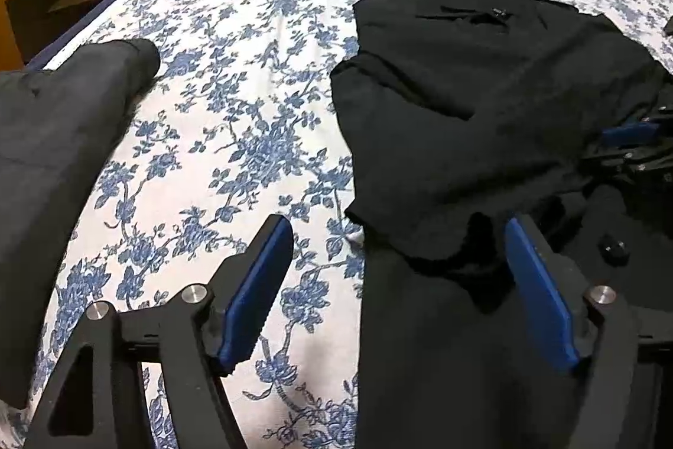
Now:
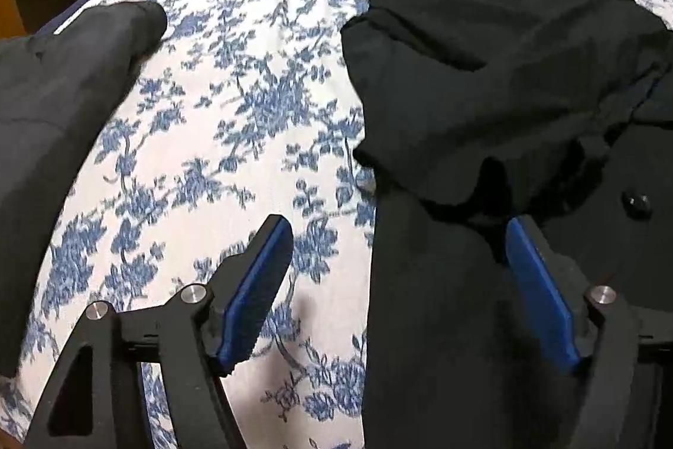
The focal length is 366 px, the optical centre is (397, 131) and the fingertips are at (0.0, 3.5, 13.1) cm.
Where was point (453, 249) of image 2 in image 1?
[440, 304]
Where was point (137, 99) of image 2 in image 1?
[133, 142]
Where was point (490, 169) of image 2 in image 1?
[476, 223]
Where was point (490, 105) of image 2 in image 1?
[476, 154]
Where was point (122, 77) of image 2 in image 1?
[117, 118]
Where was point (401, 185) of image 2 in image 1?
[389, 243]
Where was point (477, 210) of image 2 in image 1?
[465, 262]
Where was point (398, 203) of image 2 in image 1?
[386, 261]
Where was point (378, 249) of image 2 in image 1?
[367, 301]
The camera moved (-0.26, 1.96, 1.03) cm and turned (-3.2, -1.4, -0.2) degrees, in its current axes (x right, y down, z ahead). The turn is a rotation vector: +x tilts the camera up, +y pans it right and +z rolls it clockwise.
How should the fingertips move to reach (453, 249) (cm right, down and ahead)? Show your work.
Same point in image 1: (440, 304)
Lens distortion: too large to triangulate
Depth ≈ 14.7 cm
Right of the camera ≈ 2.4 cm
Down from the camera ≈ 5.0 cm
From the fingertips = (right, down, depth) - fingertips = (2.4, 5.0, 14.7) - (0.0, 3.5, 13.1) = (2.4, 1.5, 1.6) cm
Would closing now pinch that exact spot? no
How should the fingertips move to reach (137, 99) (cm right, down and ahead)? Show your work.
Same point in image 1: (133, 142)
Lens distortion: too large to triangulate
Depth ≈ 23.7 cm
Right of the camera ≈ -20.7 cm
Down from the camera ≈ -2.5 cm
From the fingertips = (right, down, depth) - fingertips = (-20.7, -2.5, 23.7) - (0.0, 3.5, 13.1) = (-20.7, -6.0, 10.6) cm
Would closing now pinch that exact spot? no
